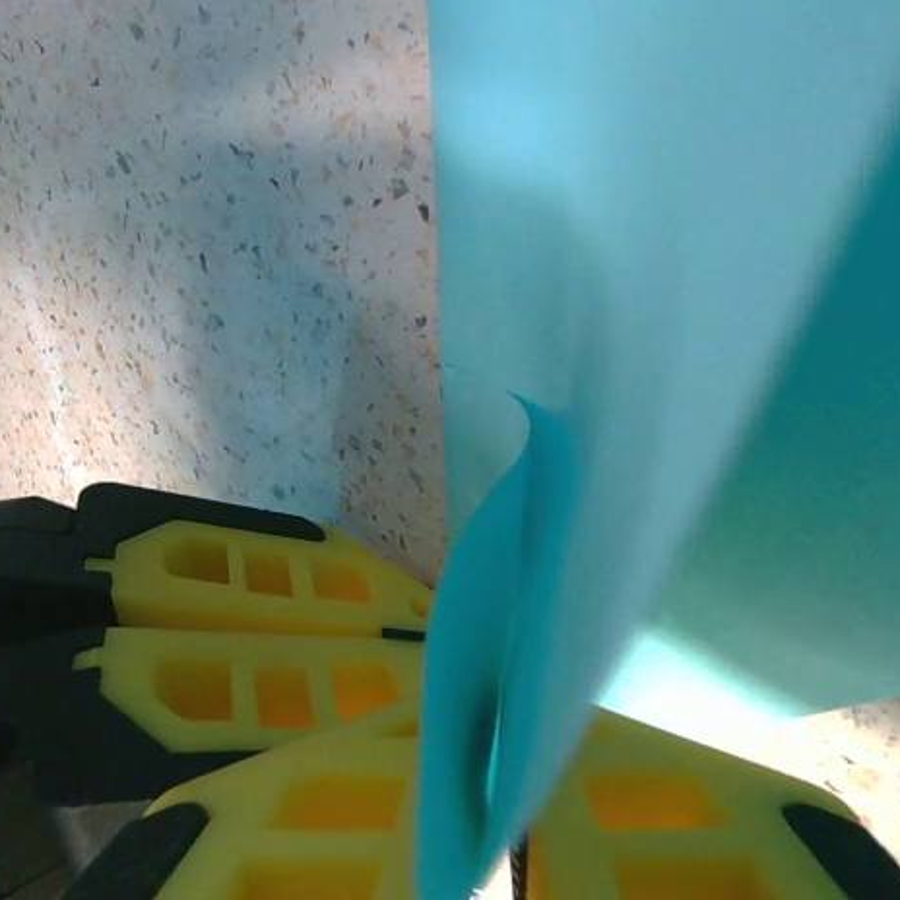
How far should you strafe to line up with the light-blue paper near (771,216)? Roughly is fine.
About 28 mm to the right, I think.
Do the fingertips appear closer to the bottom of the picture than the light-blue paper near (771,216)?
Yes.
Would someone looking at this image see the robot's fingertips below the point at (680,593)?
Yes.
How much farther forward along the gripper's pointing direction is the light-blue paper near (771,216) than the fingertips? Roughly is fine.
Close to 12 mm.
